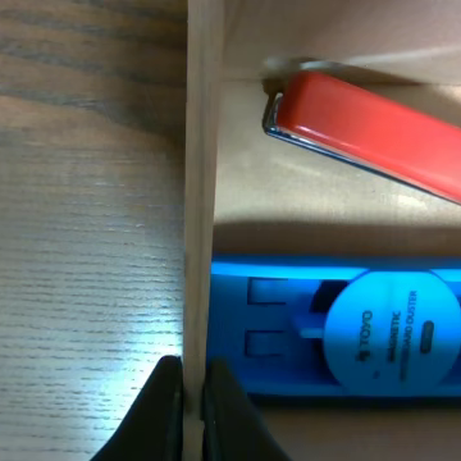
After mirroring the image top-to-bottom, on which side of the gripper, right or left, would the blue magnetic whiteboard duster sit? Right.
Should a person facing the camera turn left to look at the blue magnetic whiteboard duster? Yes.
